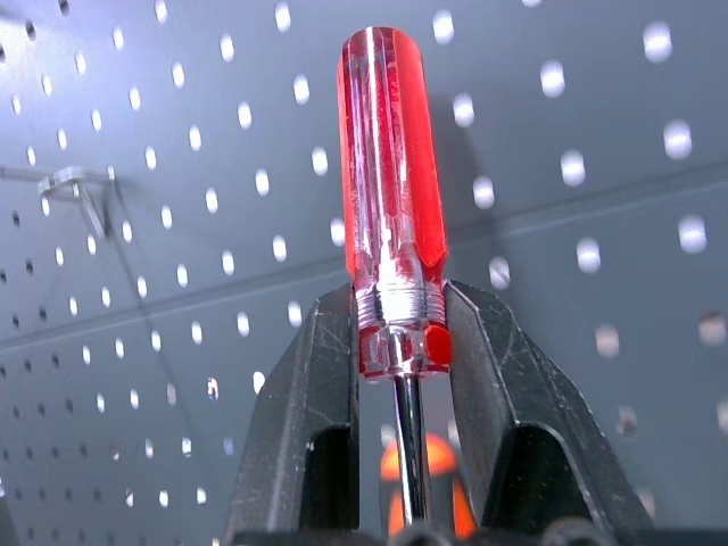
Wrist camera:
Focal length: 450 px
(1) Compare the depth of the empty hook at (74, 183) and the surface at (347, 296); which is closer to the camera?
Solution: the surface at (347, 296)
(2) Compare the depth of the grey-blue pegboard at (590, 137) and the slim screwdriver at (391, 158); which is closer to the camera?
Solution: the slim screwdriver
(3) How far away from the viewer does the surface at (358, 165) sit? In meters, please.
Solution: about 0.105m
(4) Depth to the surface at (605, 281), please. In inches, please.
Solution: about 5.0in
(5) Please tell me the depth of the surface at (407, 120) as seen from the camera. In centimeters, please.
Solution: about 10.5cm
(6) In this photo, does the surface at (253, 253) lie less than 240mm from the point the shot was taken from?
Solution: yep
